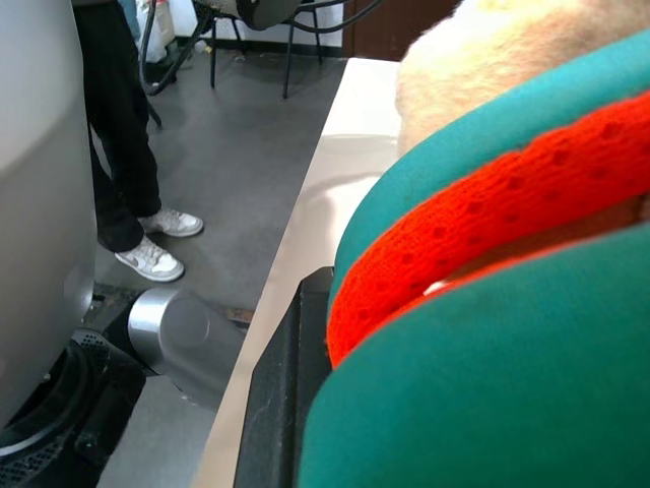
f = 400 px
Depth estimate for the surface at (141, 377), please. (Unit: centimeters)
32.6 cm
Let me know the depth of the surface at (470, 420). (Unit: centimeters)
4.4 cm
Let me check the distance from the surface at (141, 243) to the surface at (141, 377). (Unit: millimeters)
905 mm
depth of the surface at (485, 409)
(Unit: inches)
1.7 in
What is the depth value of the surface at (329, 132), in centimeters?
47.8 cm
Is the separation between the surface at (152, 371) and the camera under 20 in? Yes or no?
yes
